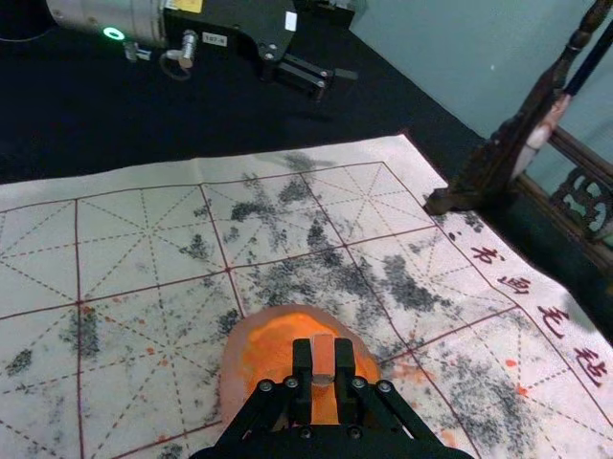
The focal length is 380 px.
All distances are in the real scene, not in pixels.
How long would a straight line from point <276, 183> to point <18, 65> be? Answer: About 13.2 inches, straight-line.
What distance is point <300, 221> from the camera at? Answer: Maybe 12.8 inches.
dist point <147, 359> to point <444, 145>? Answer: It comes to 15.2 inches.
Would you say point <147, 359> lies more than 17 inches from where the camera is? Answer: No
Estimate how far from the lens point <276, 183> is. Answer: Looks like 14.0 inches.
